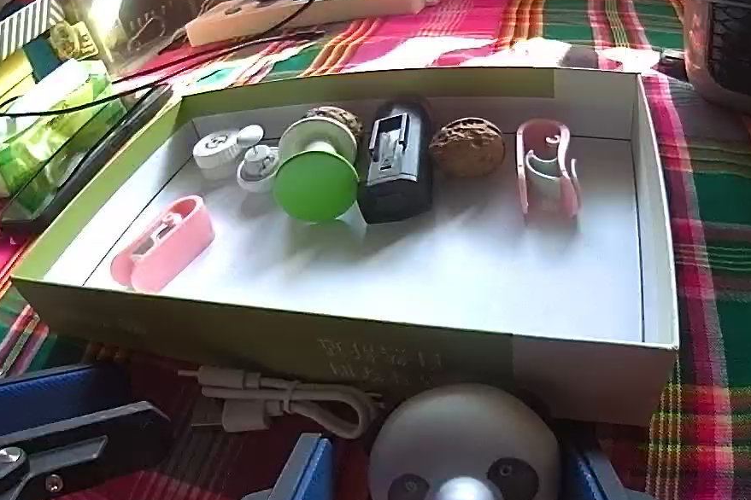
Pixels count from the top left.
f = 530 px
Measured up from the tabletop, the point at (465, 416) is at 3 centimetres.
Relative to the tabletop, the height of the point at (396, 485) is 2 centimetres.
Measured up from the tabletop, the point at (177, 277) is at 0 centimetres.
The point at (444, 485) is 2 centimetres above the tabletop.
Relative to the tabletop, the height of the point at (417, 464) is 2 centimetres.
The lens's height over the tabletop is 13 centimetres.
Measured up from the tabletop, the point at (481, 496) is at 2 centimetres.
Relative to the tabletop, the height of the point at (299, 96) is 3 centimetres.
